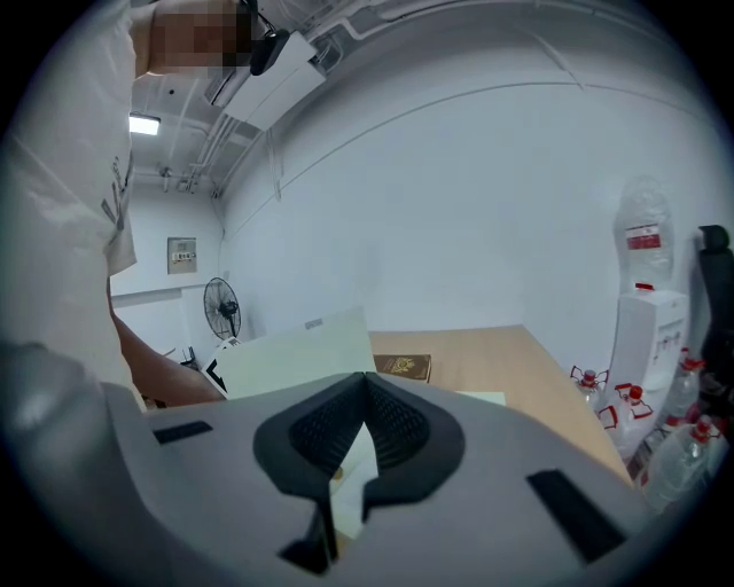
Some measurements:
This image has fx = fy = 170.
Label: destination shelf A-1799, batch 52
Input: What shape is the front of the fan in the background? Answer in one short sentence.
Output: The front of the fan is round.
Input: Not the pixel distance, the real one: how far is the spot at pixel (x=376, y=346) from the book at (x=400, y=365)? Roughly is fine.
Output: About 329 mm.
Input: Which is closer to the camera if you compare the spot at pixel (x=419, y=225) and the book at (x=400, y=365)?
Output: The book at (x=400, y=365).
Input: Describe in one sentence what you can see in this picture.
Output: A person in a light top stands on the left of a white-walled room, with a pale sheet-like item and a dark brown book by a wooden table, a fan in the background, and a water dispenser with large bottles on the right.
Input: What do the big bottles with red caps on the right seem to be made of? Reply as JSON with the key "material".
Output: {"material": "clear plastic"}
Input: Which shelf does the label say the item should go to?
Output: Shelf A-1799
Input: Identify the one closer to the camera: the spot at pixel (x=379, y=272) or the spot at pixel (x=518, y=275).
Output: The spot at pixel (x=518, y=275).
